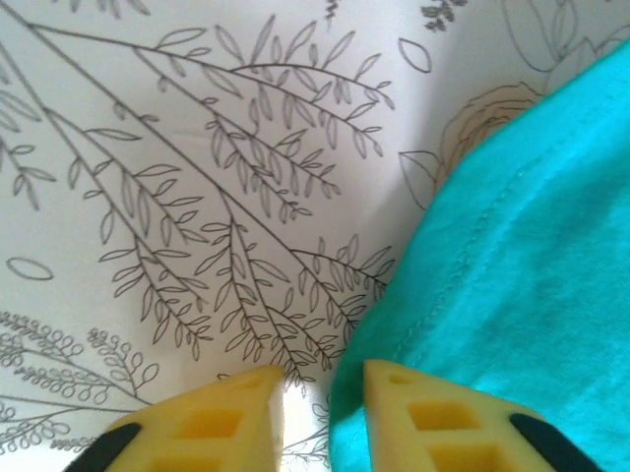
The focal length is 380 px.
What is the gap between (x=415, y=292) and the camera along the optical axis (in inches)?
3.67

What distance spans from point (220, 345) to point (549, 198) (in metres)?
0.09

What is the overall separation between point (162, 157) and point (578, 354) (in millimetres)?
123

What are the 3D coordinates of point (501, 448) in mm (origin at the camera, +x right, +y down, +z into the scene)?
(28, 32, 57)

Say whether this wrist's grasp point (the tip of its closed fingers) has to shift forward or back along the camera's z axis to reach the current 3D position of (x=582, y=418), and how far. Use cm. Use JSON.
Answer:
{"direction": "forward", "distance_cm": 2.3}

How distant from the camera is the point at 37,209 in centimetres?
7.2

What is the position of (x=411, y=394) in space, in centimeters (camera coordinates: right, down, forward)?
(1.8, 3.0, 7.2)

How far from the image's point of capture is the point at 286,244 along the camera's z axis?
85 millimetres

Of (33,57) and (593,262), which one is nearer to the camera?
(33,57)

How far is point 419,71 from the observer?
3.26 inches

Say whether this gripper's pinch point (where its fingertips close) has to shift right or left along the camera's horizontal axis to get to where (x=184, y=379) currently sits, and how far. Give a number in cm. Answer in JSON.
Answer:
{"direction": "left", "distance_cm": 3.2}

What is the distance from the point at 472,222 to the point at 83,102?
86 mm

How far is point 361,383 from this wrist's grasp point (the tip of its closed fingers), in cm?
0.9

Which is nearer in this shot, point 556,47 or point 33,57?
point 33,57

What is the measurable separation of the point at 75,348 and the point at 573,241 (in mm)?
123

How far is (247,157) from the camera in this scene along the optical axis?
79mm

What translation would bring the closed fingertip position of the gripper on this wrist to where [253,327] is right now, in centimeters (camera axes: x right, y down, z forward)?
(-1.7, -1.3, -0.6)

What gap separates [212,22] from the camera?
7.2cm

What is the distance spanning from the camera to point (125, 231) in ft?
0.25

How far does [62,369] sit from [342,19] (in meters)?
0.09

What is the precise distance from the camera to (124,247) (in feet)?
0.25

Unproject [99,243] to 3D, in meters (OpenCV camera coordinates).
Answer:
(-0.044, 0.001, 0.076)

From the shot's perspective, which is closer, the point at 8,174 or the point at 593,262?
the point at 8,174

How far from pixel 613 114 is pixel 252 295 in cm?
9.6

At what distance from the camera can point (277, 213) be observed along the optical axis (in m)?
0.08
